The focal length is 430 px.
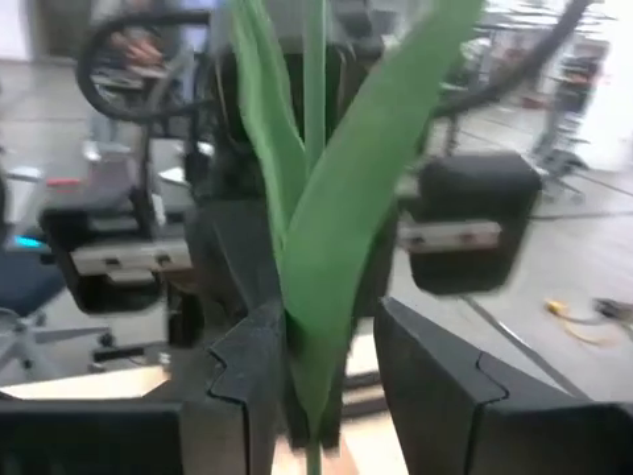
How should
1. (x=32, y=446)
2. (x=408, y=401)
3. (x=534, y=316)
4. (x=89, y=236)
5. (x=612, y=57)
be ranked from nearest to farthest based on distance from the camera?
1. (x=32, y=446)
2. (x=408, y=401)
3. (x=89, y=236)
4. (x=534, y=316)
5. (x=612, y=57)

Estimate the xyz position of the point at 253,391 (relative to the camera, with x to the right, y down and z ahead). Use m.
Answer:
(-0.009, 0.023, 0.063)

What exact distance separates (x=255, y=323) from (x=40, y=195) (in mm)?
1250

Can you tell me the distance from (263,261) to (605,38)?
18.743 ft

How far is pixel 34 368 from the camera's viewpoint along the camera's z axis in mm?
1643

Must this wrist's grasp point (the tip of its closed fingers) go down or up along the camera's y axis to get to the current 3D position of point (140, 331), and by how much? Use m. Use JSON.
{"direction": "down", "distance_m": 0.437}

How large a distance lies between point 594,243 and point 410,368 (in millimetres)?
4171

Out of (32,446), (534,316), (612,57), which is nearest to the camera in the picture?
(32,446)

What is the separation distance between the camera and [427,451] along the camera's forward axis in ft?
0.254

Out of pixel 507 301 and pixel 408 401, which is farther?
pixel 507 301

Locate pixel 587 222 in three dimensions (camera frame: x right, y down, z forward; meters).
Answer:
(2.443, -0.136, 4.011)

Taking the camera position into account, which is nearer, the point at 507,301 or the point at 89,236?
the point at 89,236

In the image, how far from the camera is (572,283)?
2.995 metres

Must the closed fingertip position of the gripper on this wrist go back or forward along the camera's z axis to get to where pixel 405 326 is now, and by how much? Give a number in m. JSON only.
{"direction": "back", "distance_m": 0.021}

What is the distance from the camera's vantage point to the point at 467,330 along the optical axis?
239.4cm

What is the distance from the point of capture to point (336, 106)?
0.154 meters

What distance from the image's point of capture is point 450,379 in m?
0.068

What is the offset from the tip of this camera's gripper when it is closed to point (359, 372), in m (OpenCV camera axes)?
(0.069, 0.215, 0.638)

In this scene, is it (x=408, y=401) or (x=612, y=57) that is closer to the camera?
(x=408, y=401)

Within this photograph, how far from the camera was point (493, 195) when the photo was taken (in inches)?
6.74

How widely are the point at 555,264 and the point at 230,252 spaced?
139.19 inches

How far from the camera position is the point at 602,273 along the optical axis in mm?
3155

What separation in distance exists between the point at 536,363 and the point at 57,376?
7.281 ft

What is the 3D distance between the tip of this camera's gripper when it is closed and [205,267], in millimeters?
70

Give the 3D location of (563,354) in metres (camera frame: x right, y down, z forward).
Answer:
(1.287, 0.610, 2.304)

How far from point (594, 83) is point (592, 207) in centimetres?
139.8

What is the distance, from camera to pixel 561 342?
2395 mm
